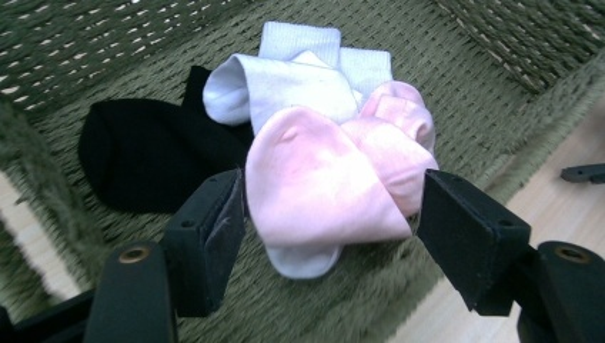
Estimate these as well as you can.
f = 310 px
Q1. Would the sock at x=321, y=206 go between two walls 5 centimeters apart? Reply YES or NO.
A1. NO

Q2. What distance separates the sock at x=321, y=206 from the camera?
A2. 17.6 centimeters or so.

